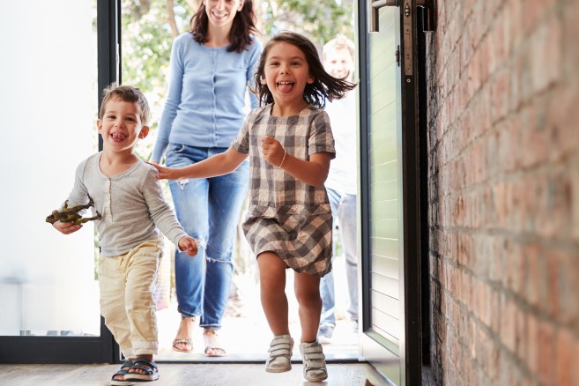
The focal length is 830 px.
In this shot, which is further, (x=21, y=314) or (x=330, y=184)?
(x=330, y=184)

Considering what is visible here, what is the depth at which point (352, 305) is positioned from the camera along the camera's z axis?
4.62m

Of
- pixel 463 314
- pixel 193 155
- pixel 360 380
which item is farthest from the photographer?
pixel 193 155

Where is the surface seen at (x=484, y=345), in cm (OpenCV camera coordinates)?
(34, 27, 145)

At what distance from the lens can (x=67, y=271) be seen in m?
3.36

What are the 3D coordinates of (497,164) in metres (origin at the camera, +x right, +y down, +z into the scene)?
(0.31, -0.04, 1.23)

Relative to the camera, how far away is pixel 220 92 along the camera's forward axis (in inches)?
145

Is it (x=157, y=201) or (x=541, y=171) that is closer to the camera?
(x=541, y=171)

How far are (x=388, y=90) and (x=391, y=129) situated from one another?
0.56 feet

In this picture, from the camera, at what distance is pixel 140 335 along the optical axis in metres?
2.80

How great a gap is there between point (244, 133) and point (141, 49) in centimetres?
402

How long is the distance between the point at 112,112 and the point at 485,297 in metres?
1.85

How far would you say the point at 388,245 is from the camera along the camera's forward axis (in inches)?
111

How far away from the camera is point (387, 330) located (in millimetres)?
2868

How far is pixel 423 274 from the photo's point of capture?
3030 millimetres

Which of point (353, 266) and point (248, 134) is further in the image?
point (353, 266)

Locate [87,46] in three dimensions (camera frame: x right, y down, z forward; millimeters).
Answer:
(-807, -587, 3321)

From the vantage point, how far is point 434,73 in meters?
2.58

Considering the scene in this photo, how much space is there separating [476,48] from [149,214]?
67.6 inches

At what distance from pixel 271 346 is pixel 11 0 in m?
1.78

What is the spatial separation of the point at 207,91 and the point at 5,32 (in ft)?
2.87

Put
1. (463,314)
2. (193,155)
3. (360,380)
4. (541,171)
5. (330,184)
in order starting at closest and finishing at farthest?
(541,171), (463,314), (360,380), (193,155), (330,184)

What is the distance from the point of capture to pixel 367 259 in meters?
3.36
